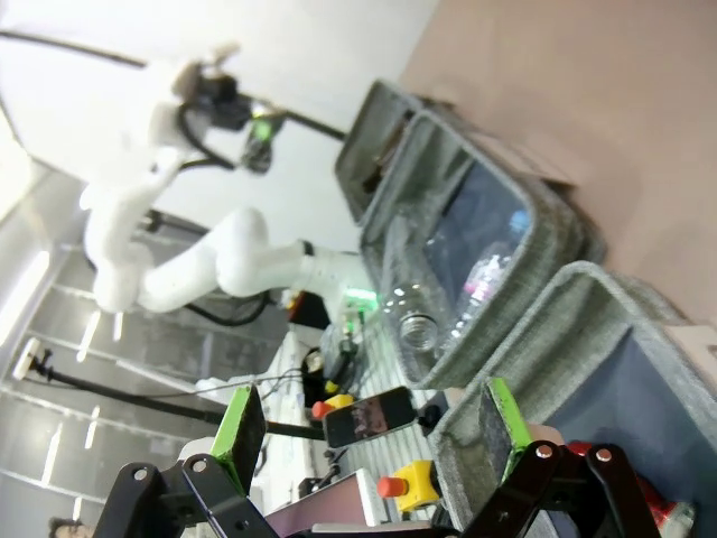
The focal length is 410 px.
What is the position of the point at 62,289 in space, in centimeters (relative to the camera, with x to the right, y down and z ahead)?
(-246.5, 10.1, 276.4)

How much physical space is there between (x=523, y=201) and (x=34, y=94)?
71.32 inches

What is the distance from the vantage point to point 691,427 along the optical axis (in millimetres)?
203

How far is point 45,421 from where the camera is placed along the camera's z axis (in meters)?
2.17

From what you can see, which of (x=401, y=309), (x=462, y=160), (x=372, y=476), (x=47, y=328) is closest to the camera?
(x=401, y=309)

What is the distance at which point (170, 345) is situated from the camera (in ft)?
10.60

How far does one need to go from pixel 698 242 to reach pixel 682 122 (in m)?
0.11

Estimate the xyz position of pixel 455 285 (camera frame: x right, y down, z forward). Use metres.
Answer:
(0.123, 0.010, 0.515)

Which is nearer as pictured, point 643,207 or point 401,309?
point 643,207

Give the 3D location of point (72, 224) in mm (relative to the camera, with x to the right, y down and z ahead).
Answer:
(-2619, -482, 3067)

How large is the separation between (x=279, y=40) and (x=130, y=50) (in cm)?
52.8

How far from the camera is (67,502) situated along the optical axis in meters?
1.96

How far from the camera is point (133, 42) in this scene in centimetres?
105.8

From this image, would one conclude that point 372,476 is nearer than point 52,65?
Yes

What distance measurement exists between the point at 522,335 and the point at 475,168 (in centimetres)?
30.4

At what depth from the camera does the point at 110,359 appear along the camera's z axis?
109.45 inches

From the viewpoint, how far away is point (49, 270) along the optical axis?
2.76 m

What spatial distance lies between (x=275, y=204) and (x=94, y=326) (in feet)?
7.38

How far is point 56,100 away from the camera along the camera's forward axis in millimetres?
1199

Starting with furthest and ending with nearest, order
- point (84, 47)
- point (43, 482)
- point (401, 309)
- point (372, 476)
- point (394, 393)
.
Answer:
1. point (43, 482)
2. point (84, 47)
3. point (372, 476)
4. point (394, 393)
5. point (401, 309)

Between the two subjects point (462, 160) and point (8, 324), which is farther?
point (8, 324)

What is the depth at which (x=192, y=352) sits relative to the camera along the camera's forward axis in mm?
3314

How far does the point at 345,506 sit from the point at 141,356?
2.85 metres
